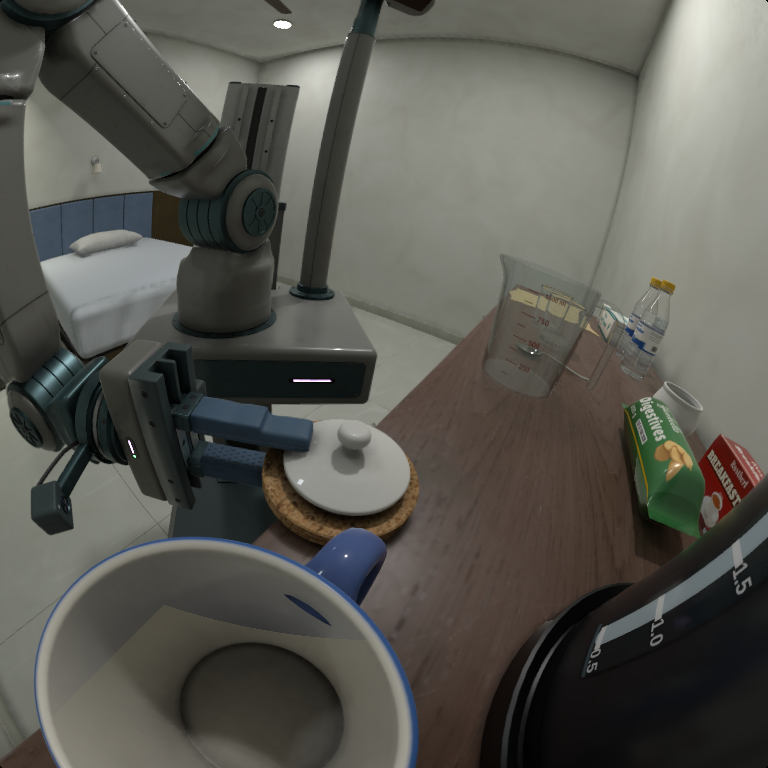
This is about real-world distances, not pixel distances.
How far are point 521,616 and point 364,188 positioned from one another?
10.090 feet

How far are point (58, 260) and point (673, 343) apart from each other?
3.58 meters

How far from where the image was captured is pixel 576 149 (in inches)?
65.25

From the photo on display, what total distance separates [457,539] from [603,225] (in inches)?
101.36

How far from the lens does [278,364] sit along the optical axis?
0.40 m

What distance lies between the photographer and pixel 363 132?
232.6cm

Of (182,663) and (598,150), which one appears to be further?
(598,150)

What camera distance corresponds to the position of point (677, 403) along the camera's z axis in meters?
0.32

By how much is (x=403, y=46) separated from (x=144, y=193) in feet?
9.10

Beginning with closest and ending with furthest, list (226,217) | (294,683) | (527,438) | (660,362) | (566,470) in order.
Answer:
(294,683), (566,470), (527,438), (226,217), (660,362)

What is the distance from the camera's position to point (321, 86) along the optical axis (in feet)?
7.39

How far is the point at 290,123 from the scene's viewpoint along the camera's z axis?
43.4cm

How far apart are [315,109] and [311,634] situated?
3.70m

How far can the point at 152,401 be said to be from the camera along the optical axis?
14.7cm

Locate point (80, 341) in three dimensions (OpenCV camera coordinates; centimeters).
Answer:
(-130.6, -18.3, 96.5)

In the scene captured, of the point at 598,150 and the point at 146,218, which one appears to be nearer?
the point at 598,150

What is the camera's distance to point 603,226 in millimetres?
1811

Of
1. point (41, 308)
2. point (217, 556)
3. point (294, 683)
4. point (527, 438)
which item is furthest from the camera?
point (527, 438)

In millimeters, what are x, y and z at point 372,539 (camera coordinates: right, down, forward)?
(-3, 46, 89)

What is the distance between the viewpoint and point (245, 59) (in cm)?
214.5

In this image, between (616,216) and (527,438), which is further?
(616,216)

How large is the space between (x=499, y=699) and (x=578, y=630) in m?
0.05

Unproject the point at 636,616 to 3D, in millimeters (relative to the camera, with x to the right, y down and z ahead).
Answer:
(91, 84, 71)
